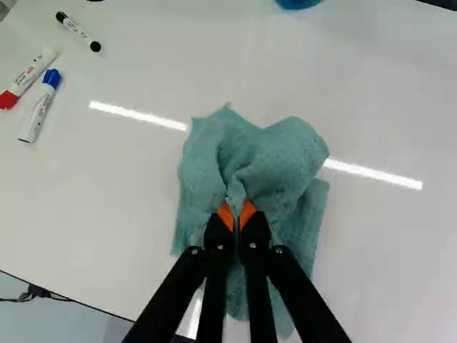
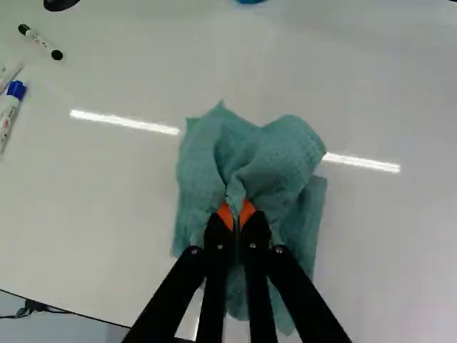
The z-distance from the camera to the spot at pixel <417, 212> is 21 cm.
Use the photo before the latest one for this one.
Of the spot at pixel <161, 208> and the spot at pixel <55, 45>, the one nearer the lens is the spot at pixel <161, 208>.
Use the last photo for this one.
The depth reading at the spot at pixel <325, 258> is 20 cm.
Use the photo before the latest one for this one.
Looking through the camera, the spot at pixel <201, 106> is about 25 cm away.
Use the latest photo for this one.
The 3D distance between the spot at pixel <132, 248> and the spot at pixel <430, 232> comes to 37 cm.
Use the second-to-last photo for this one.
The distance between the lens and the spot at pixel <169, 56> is 27 cm.
